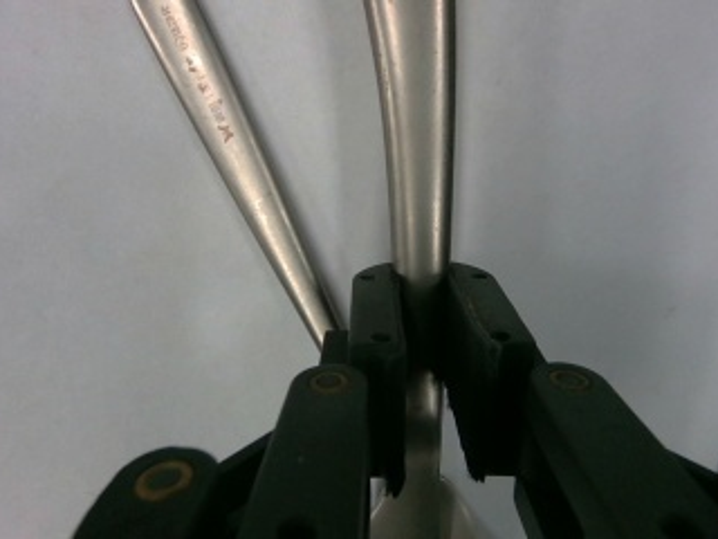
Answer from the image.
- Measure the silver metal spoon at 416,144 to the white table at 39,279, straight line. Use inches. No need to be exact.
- Straight line: 4 in.
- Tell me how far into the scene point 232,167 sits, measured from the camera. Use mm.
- It's about 114 mm away.
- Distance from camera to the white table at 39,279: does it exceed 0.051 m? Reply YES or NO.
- YES
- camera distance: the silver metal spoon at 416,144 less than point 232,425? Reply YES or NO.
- YES
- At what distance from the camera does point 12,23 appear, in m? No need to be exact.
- 0.11 m.
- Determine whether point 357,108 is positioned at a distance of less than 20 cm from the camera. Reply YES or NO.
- YES
